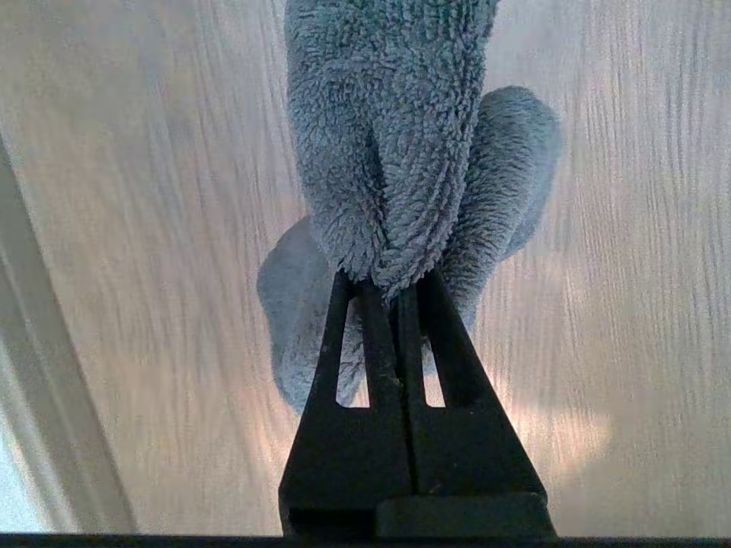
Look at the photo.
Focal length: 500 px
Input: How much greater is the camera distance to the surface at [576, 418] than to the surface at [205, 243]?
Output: The surface at [576, 418] is 5.2 cm farther back.
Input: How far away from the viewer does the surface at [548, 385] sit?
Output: Approximately 37.7 cm.
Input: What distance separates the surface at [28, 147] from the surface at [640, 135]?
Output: 38.0 cm
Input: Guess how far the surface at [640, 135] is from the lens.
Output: 30.1 cm, roughly.
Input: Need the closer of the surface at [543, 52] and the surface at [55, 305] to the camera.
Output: The closer one is the surface at [543, 52].
